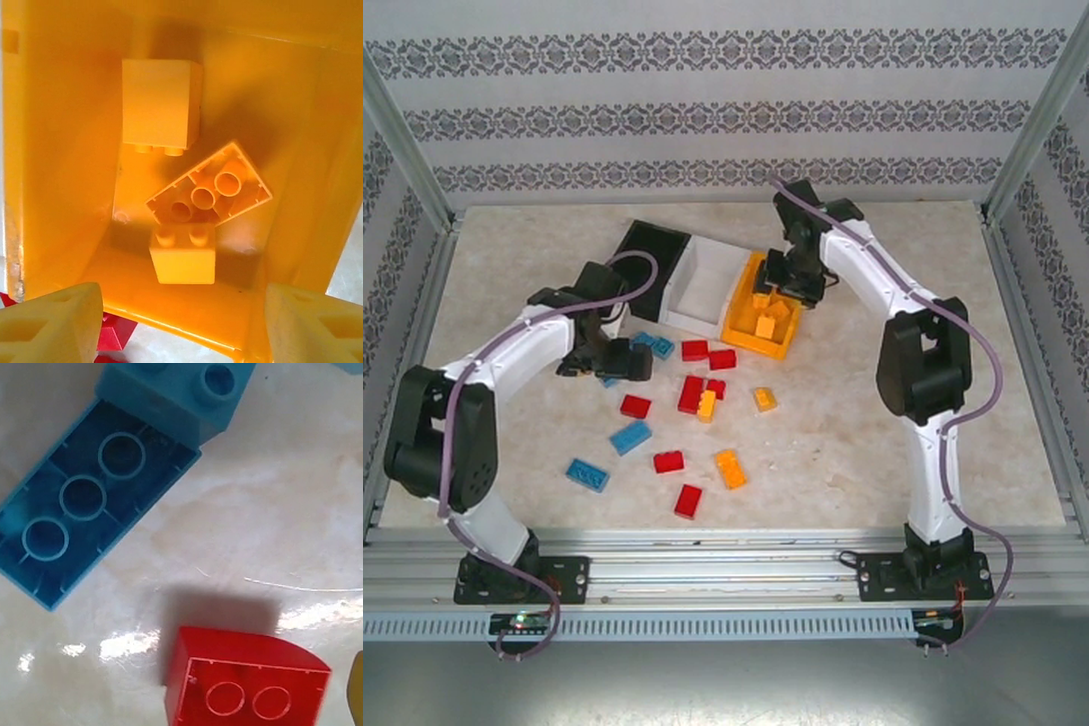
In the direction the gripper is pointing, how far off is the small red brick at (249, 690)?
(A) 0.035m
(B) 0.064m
(A) 0.035m
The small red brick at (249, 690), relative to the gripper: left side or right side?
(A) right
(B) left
(A) right
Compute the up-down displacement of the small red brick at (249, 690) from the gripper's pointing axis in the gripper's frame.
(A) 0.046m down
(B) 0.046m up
(A) 0.046m down
